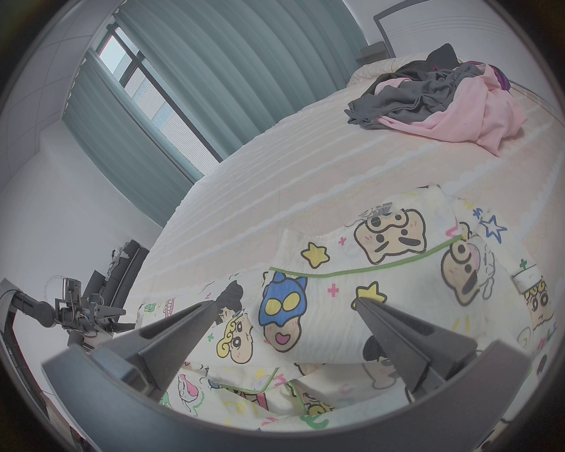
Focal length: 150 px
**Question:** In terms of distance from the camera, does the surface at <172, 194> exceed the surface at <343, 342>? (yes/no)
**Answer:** yes

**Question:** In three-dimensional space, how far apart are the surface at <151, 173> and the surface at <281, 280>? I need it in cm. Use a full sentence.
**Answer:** A straight line from the surface at <151, 173> to the surface at <281, 280> would be 222.2 cm long.

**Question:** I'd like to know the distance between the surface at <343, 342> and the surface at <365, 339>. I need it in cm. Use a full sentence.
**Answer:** The direct distance between the surface at <343, 342> and the surface at <365, 339> works out to 1.3 cm.

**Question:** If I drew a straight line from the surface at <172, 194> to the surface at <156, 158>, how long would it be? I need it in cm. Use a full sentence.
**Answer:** The distance separating the surface at <172, 194> and the surface at <156, 158> is roughly 50.2 cm.

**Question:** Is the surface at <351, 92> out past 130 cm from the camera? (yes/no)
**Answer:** no

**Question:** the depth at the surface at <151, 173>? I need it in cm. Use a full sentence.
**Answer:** The estimated depth of the surface at <151, 173> from the camera is 146.6 cm.

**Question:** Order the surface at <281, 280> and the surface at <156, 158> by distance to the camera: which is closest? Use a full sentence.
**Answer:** When the surface at <281, 280> and the surface at <156, 158> are compared by distance to the camera, the closer is the surface at <281, 280>.

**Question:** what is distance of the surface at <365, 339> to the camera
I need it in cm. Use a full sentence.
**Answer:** The camera's distance to the surface at <365, 339> comes out to 6.7 cm.

